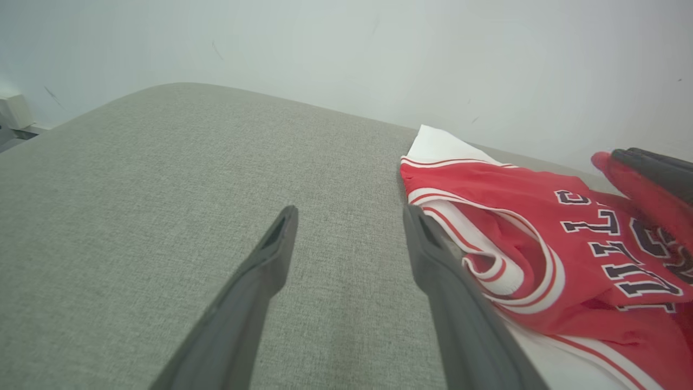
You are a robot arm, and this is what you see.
Question: Tell me if pixel (x=151, y=74) is farther away than pixel (x=511, y=260). Reply YES or NO.
Answer: YES

Question: Tell me which of pixel (x=432, y=345) and pixel (x=352, y=122) is more distant from the lens.
Answer: pixel (x=352, y=122)

Question: How far does the camera sit from pixel (x=194, y=271), in inches? A rough figure will do.
Answer: ~6 inches

Question: I'd like to know the distance between pixel (x=352, y=122) and pixel (x=356, y=301). In inches, please. A rough figure will do.
Answer: ~11 inches

Question: What is the distance between the camera and pixel (x=356, y=301), in inches? A rough figure will do.
Answer: ~7 inches

Question: does pixel (x=612, y=96) exceed 37 inches in distance from the camera
Reply YES or NO.
Answer: NO

Question: How long would a straight line from pixel (x=432, y=345) to pixel (x=511, y=260) be, in inches? A rough figure will do.
Answer: ~3 inches

